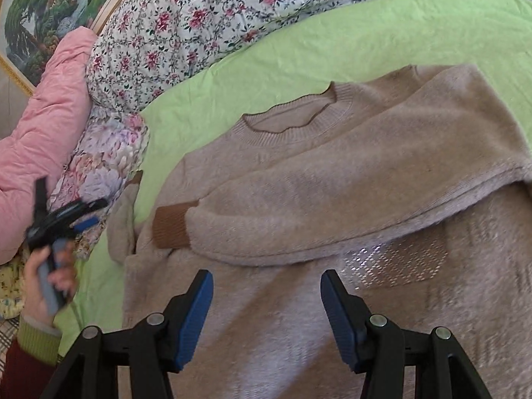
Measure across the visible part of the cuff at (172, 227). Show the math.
Physical size ~ 5.8 cm
Endpoints: (168, 249), (177, 203)
Size in pixels = sqrt((177 - 168)**2 + (249 - 203)**2) = 47 px
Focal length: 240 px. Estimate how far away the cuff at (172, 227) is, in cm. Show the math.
Distance from the camera = focal length * physical size / size in pixels = 240 * 5.8 / 47 = 29.6 cm
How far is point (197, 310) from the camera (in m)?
0.090
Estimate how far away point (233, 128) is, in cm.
35.1
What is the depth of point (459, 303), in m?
0.093
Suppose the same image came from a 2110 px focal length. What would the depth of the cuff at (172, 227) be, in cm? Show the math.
Distance from the camera = focal length * physical size / size in pixels = 2110 * 5.8 / 47 = 260.4 cm
